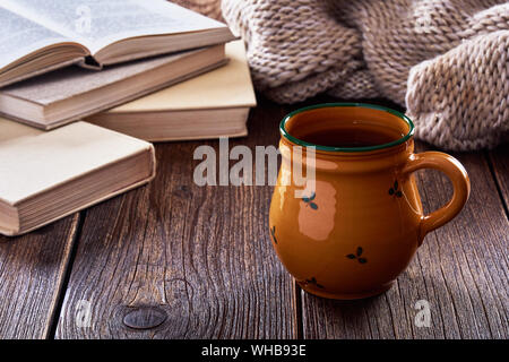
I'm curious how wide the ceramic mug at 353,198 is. About 11.7 centimetres
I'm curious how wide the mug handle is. About 3.9 centimetres
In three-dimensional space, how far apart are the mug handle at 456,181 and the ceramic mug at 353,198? About 6.5 centimetres
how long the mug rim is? About 7.8 centimetres
